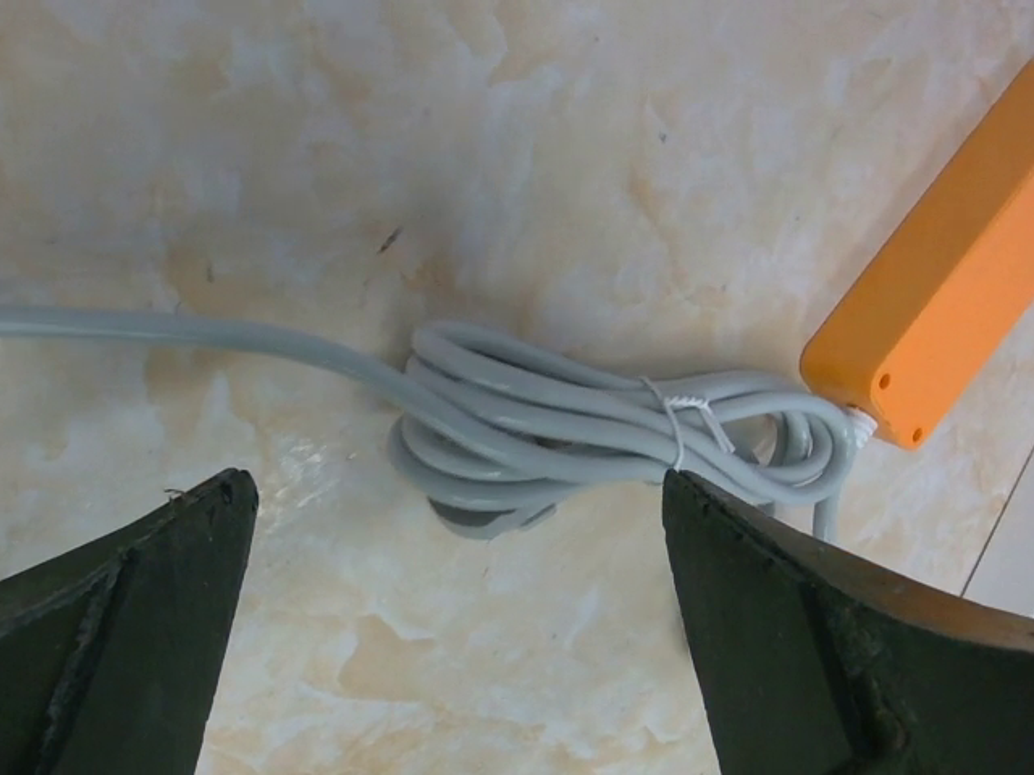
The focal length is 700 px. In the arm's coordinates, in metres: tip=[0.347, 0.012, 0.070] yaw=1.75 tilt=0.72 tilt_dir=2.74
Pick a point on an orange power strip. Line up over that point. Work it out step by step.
Orange power strip: at (1029, 181)
Spot straight below the gripper: (399, 431)
Offset right in the picture ≈ 0.234 m
Offset up in the picture ≈ 0.061 m
Picture right, in the arm's axes = (cos(yaw), sin(yaw)) = (cos(1.75), sin(1.75)) = (-0.178, 0.984)
Picture up, in the arm's axes = (-sin(yaw), cos(yaw)) = (-0.984, -0.178)
Move = offset right * picture right + offset up * picture up = 0.234 * (-0.178, 0.984) + 0.061 * (-0.984, -0.178) = (-0.102, 0.219) m
Target = tip + move = (0.347, 0.012) + (-0.102, 0.219) = (0.245, 0.231) m
Distance to move = sqrt((-0.102)^2 + 0.219^2) = 0.242 m
Lined up before the move (within 0.02 m)? 0.242 >= 0.02, so no
